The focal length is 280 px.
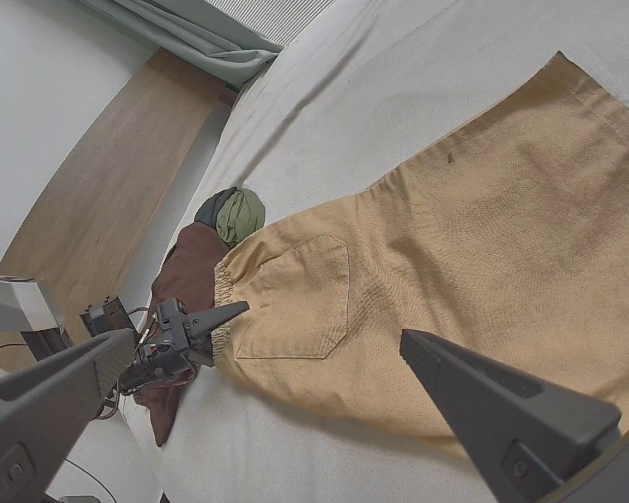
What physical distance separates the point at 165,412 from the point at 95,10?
5.349 feet

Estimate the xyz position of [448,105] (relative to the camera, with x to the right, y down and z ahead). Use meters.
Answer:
(0.151, -0.148, 0.269)

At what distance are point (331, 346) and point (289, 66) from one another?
0.900m

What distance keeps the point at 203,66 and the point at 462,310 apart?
1319 mm

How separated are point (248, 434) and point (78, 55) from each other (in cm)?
144.7

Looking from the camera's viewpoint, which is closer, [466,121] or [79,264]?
[466,121]

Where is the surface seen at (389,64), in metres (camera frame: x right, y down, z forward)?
(0.129, -0.285, 0.381)

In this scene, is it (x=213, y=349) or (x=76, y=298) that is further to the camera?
(x=76, y=298)

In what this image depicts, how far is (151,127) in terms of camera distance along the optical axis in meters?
0.936

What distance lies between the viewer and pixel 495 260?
18.8cm

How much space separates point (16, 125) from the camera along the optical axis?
588 mm

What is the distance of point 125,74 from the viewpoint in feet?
2.925

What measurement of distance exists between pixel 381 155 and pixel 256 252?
198 mm

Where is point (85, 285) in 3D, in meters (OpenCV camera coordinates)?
(-0.707, 0.141, 0.719)

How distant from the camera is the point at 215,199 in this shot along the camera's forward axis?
59.5 centimetres

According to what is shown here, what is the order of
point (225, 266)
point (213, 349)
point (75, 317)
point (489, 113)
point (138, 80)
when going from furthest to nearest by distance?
1. point (138, 80)
2. point (75, 317)
3. point (225, 266)
4. point (213, 349)
5. point (489, 113)

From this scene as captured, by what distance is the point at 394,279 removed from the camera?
237 millimetres

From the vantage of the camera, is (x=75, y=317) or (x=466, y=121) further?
(x=75, y=317)

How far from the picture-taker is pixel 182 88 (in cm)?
105.0

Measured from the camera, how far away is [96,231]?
2.498 feet

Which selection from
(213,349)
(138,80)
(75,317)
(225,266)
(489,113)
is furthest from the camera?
(138,80)

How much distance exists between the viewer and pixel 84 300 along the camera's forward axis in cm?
70.9

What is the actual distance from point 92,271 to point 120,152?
0.451 meters
